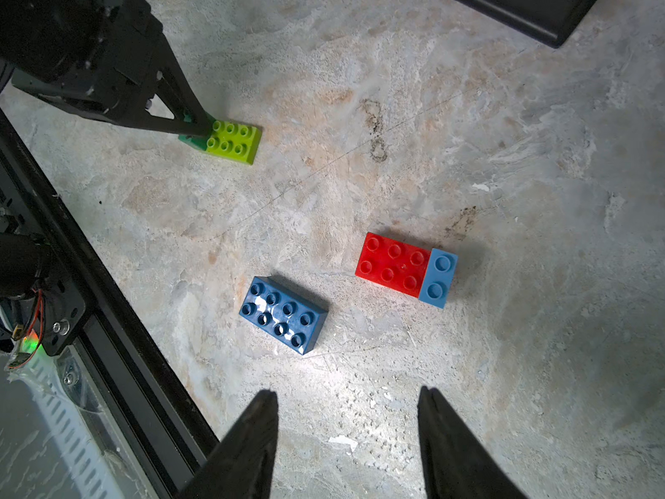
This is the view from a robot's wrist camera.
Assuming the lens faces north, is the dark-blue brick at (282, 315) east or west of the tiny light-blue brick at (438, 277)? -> west
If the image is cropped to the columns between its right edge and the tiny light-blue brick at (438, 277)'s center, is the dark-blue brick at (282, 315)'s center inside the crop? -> no
